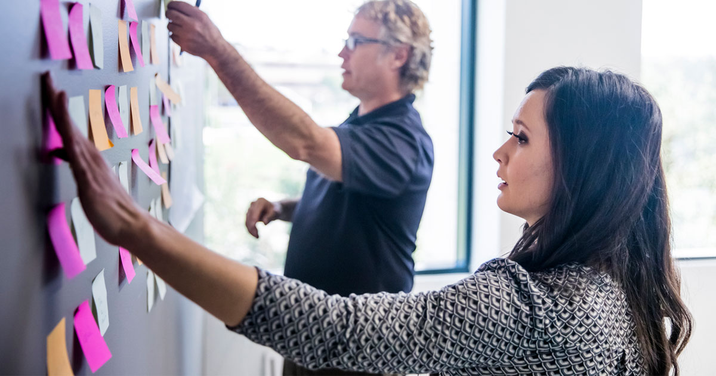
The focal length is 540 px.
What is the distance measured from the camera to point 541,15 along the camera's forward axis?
2301mm

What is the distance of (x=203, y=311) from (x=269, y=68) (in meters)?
1.07

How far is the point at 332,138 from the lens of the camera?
115cm

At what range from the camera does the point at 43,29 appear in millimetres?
570

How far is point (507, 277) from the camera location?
0.79 m

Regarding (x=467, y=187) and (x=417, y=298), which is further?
(x=467, y=187)

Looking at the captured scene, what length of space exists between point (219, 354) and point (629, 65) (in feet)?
7.09

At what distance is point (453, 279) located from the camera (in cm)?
258

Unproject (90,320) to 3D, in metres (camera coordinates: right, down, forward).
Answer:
(-0.36, 0.18, 0.73)

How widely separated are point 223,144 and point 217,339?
0.83 m

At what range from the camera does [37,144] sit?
0.57m

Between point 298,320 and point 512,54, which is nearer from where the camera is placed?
point 298,320

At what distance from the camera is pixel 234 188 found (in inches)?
95.7

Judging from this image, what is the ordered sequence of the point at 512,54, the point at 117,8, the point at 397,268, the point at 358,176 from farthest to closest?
the point at 512,54, the point at 397,268, the point at 358,176, the point at 117,8

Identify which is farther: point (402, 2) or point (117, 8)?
point (402, 2)

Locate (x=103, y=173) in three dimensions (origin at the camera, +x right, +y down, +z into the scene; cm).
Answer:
(-26, -1, 56)

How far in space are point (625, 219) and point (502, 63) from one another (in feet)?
5.15

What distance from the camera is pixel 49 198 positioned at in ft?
1.98

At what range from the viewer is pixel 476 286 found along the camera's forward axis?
0.76m

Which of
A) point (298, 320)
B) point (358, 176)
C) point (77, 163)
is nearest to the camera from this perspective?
point (77, 163)

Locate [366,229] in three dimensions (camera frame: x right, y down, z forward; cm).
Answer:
(2, 11, 139)

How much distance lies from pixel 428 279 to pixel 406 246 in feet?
3.63

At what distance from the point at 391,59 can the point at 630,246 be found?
798mm
